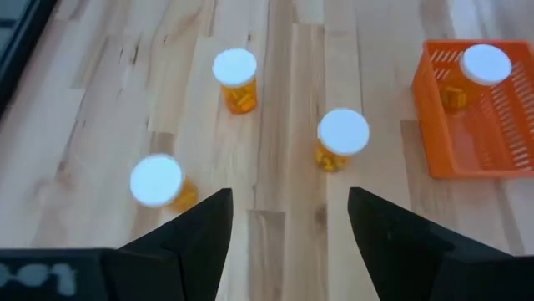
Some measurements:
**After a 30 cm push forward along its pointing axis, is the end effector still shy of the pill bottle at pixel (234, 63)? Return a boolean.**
False

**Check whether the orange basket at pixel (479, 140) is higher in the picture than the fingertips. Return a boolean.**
True

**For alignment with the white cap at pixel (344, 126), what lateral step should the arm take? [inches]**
Right: 2.3 in

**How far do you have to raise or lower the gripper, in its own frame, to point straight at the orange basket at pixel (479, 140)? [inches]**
Down: 1.4 in

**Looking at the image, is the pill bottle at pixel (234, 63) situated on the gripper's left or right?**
Left

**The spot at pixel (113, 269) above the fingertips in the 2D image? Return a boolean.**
False

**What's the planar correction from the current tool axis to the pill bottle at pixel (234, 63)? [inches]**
Left: 1.8 in / up: 1.9 in

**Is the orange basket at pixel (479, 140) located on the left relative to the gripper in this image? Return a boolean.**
False

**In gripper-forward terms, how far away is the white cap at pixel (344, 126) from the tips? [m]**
Approx. 0.142 m

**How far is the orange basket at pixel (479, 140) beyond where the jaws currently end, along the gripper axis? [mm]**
Approx. 197 mm

